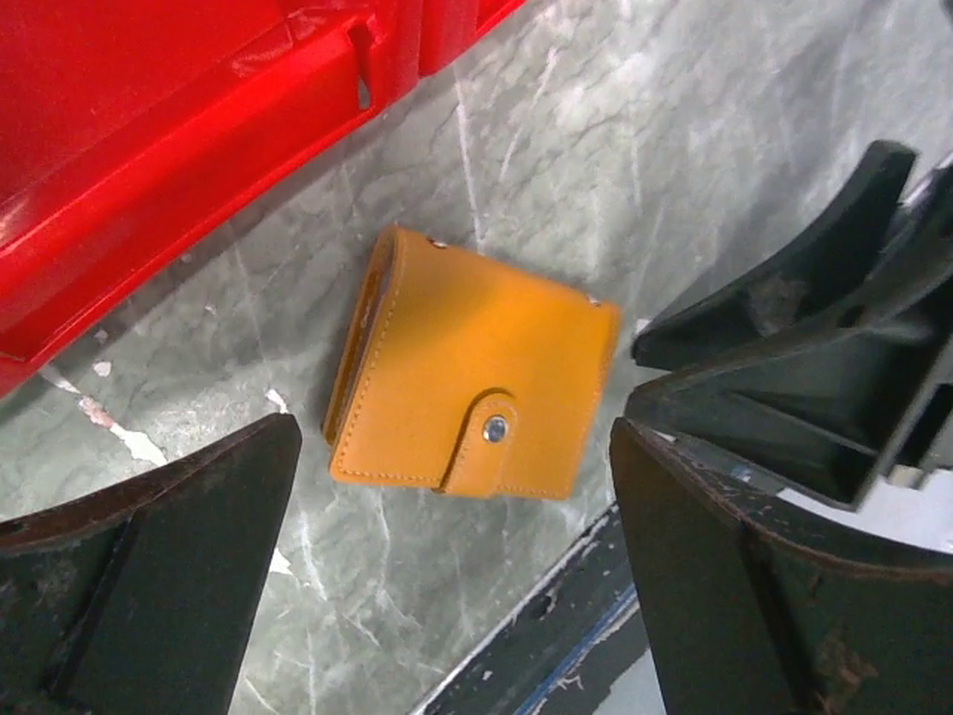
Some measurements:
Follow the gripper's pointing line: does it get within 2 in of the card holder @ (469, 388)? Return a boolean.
true

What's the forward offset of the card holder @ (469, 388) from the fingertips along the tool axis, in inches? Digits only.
1.4

